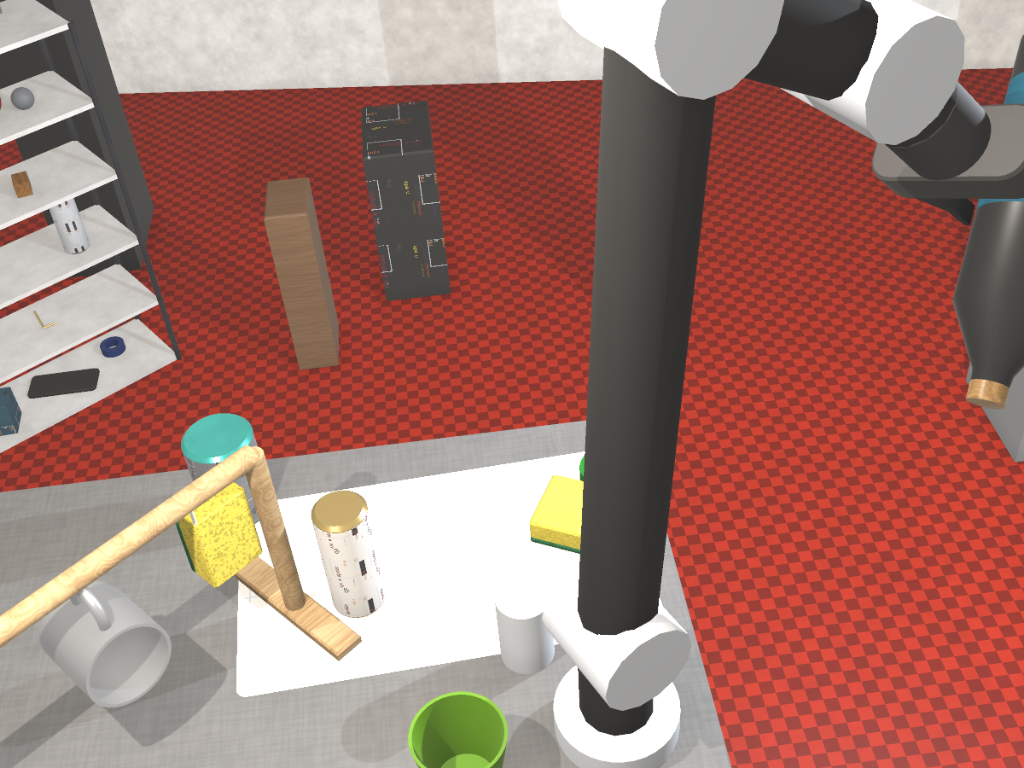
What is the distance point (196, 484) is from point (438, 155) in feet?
8.112

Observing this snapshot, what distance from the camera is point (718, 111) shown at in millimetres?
3467

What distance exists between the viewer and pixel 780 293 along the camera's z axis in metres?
2.816

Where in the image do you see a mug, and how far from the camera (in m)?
(93, 631), 0.979 m

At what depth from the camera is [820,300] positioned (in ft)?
9.136

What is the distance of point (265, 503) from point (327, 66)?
9.302 ft

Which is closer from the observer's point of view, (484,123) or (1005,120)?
(1005,120)

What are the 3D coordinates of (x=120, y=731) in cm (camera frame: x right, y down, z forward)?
(-36.1, 32.1, 110.9)

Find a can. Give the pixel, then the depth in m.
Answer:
(349, 553), 1.122 m

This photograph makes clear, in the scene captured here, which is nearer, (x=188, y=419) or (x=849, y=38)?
(x=849, y=38)

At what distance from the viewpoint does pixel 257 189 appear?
3.307m

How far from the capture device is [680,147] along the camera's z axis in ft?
2.210

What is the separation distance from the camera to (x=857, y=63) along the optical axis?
28.86 inches

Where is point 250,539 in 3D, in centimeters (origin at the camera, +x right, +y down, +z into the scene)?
(-23.9, 14.2, 110.0)

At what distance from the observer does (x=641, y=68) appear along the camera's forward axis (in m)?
0.640

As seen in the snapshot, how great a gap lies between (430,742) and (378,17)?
9.545 ft

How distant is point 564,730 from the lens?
1041 mm

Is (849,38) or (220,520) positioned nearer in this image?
(849,38)

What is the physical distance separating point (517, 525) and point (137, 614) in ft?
1.366
